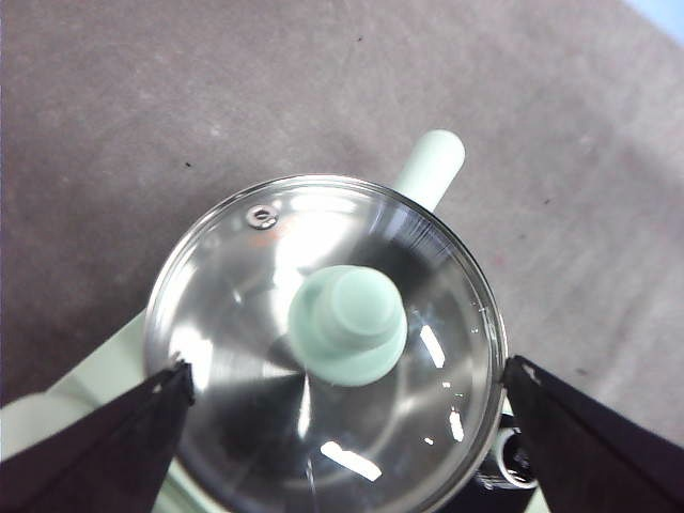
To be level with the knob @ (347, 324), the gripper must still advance 46 mm.
